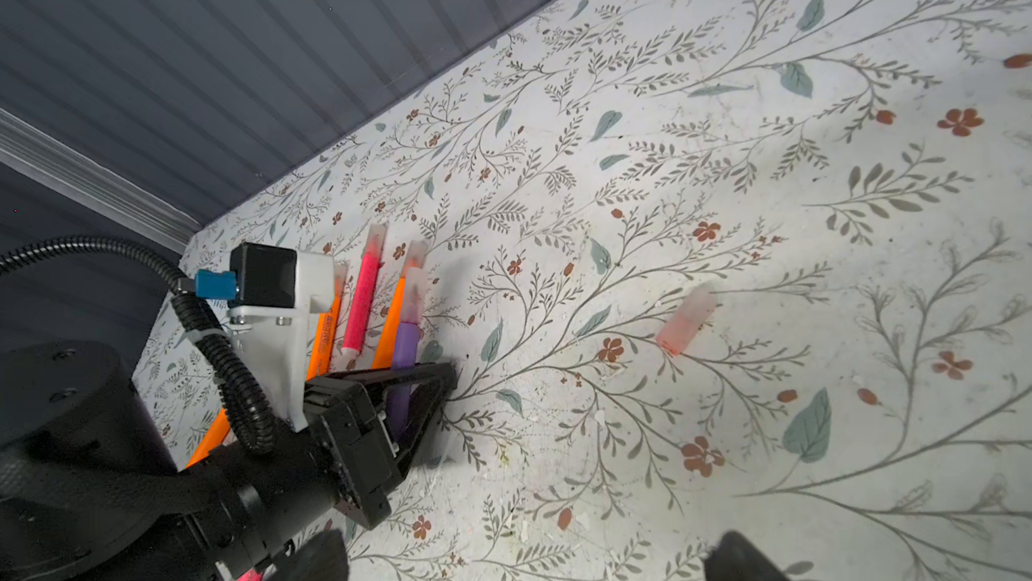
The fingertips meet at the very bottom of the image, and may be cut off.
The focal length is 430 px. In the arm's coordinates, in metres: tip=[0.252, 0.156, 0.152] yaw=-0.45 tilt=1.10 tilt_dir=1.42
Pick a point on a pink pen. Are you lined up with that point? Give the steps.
Pink pen: at (363, 296)
Spot straight below the gripper: (672, 573)
Gap right in the image: about -0.239 m
Gap up in the image: about 0.212 m
Image right, in the arm's axes = (cos(yaw), sin(yaw)) = (cos(-0.45), sin(-0.45)) = (0.900, -0.435)
Image up, in the arm's axes = (-sin(yaw), cos(yaw)) = (0.435, 0.900)
Move = gap right * image right + gap up * image up = -0.239 * (0.900, -0.435) + 0.212 * (0.435, 0.900) = (-0.123, 0.295) m
New position = tip + move = (0.252, 0.156) + (-0.123, 0.295) = (0.129, 0.451) m
Distance to move = sqrt((-0.123)^2 + 0.295^2) = 0.320 m
Lined up (within 0.02 m)? 0.320 >= 0.02, so no
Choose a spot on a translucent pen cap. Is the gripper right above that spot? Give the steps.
Translucent pen cap: at (418, 278)
Spot straight below the gripper: (672, 573)
Gap right in the image: about -0.173 m
Gap up in the image: about 0.209 m
Image right, in the arm's axes = (cos(yaw), sin(yaw)) = (cos(-0.45), sin(-0.45)) = (0.900, -0.435)
Image up, in the arm's axes = (-sin(yaw), cos(yaw)) = (0.435, 0.900)
Move = gap right * image right + gap up * image up = -0.173 * (0.900, -0.435) + 0.209 * (0.435, 0.900) = (-0.065, 0.263) m
New position = tip + move = (0.252, 0.156) + (-0.065, 0.263) = (0.187, 0.419) m
Distance to move = sqrt((-0.065)^2 + 0.263^2) = 0.271 m
Lined up (within 0.02 m)? 0.271 >= 0.02, so no
